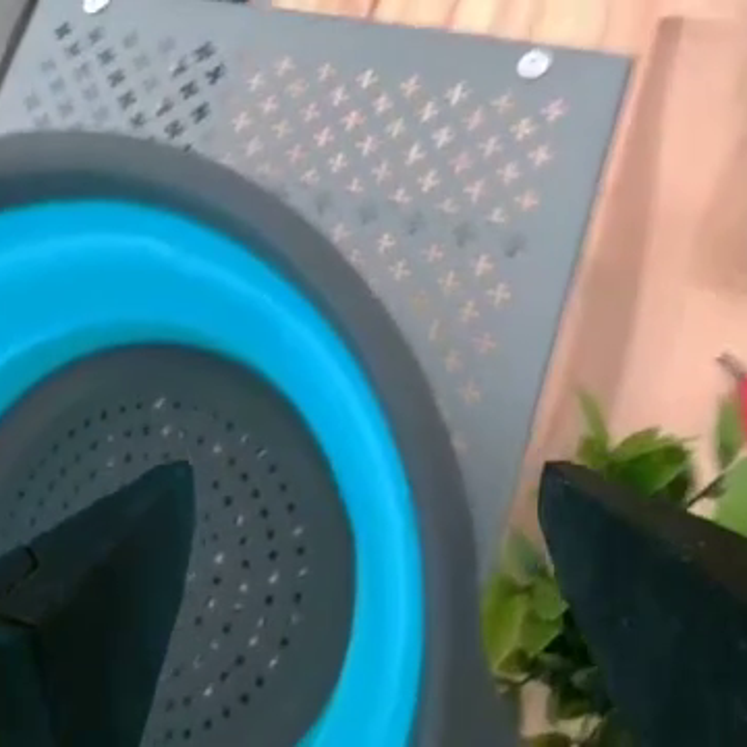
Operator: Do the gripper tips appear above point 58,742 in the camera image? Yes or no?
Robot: Yes
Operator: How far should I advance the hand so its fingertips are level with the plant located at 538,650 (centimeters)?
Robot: 7.7
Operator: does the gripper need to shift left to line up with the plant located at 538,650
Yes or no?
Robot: No
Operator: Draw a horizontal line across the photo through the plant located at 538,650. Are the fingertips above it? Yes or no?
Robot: Yes
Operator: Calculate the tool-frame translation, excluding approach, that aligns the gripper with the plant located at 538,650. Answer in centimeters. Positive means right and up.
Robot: 6.3, -10.0
